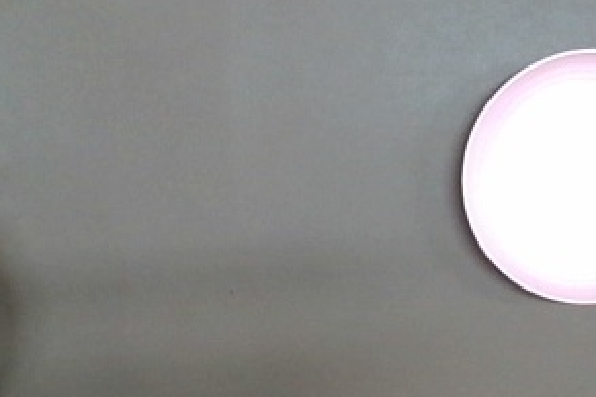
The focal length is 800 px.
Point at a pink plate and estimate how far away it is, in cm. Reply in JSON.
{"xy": [590, 156], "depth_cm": 62.5}
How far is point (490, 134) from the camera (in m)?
0.619
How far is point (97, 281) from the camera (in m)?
0.654
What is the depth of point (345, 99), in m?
0.630
